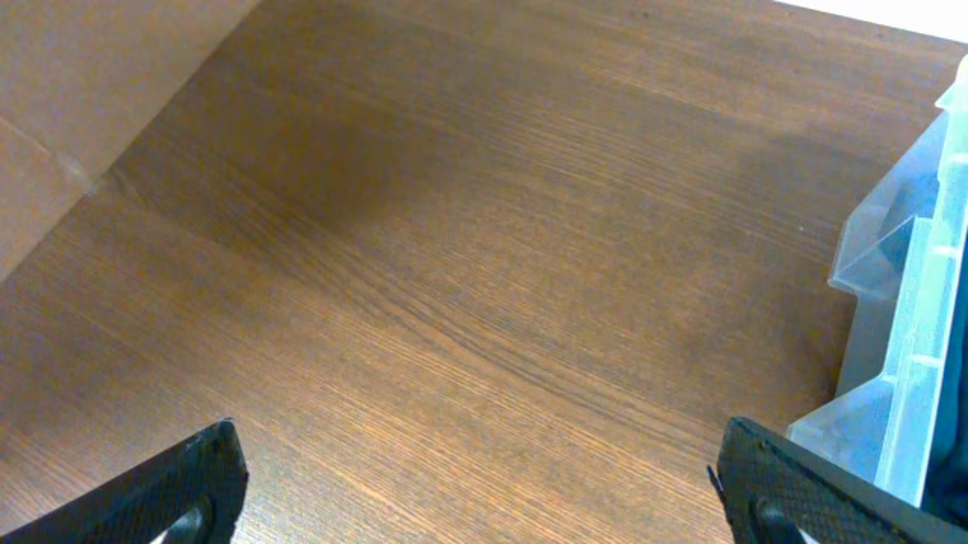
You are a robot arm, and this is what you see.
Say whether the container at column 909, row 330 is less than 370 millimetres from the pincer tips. yes
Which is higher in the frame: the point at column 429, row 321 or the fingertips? the point at column 429, row 321
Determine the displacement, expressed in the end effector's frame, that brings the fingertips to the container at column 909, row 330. right 170 millimetres, down 34 millimetres and forward 94 millimetres
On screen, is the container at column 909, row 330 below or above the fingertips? above
